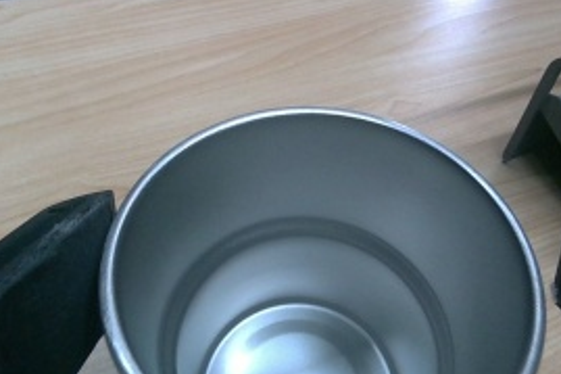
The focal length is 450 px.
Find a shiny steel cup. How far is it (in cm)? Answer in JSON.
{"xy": [324, 291], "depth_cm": 12.0}
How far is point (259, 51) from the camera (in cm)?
27.2
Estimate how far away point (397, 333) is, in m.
0.109
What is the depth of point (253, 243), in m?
0.123
